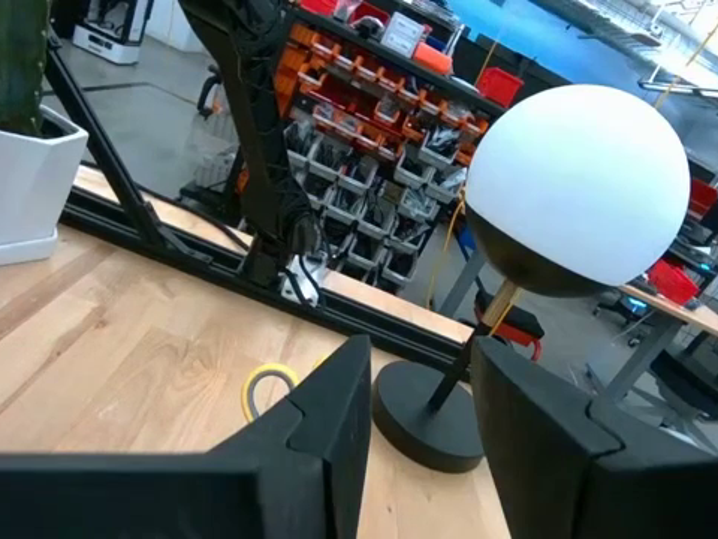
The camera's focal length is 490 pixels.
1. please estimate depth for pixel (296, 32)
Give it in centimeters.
about 213.5 centimeters
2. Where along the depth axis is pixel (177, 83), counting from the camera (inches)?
about 185.6 inches
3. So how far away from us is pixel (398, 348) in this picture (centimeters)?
about 66.0 centimeters
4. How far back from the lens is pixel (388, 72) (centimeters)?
about 208.6 centimeters
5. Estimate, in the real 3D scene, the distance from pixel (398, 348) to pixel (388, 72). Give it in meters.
about 1.720 meters
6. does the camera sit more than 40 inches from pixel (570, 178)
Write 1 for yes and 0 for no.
0
